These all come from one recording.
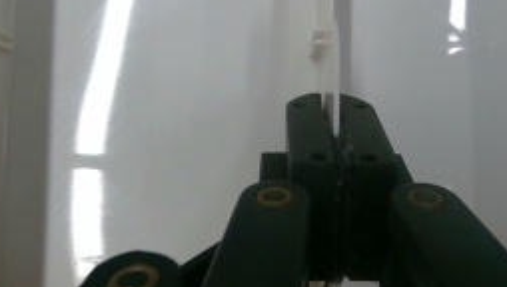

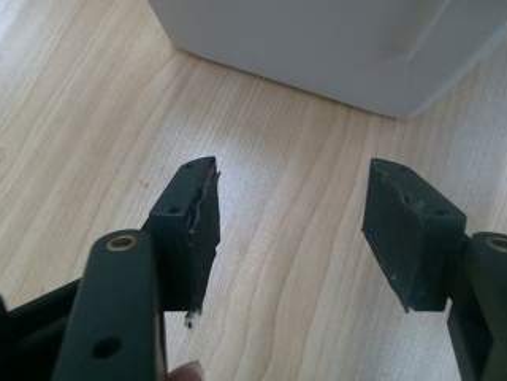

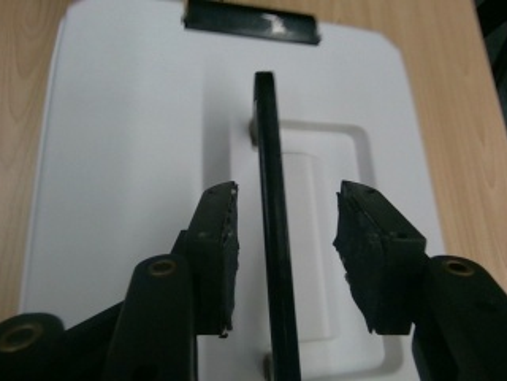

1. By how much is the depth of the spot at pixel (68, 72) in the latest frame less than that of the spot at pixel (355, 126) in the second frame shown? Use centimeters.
4.3
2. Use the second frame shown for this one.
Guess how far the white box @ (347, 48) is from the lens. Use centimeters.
14.3
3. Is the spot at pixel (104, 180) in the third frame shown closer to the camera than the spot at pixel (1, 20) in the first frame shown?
yes
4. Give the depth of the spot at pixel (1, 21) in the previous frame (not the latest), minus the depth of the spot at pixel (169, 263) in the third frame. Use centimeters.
15.7
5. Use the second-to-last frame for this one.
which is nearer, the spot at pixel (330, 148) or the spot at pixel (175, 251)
spot at pixel (175, 251)
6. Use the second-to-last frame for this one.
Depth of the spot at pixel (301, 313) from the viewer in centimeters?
17.8
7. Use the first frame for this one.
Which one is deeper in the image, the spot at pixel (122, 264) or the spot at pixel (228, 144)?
spot at pixel (228, 144)
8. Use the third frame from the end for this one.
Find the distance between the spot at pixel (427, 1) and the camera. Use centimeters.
17.9
